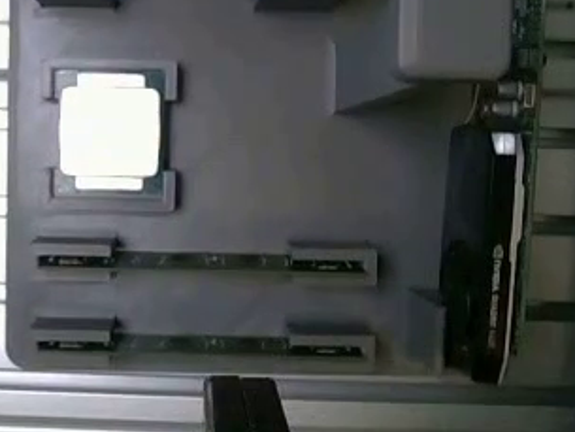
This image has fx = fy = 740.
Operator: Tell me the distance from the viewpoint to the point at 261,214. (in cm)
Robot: 32.7 centimeters
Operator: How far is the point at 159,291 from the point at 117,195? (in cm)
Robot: 4.7 centimeters
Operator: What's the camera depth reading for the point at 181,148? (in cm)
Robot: 32.1 centimeters
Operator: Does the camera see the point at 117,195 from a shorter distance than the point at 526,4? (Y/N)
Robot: N
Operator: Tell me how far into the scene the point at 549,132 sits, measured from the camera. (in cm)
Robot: 35.1 centimeters
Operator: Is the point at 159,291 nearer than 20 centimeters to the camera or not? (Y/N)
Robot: N
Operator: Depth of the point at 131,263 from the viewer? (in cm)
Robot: 31.1 centimeters
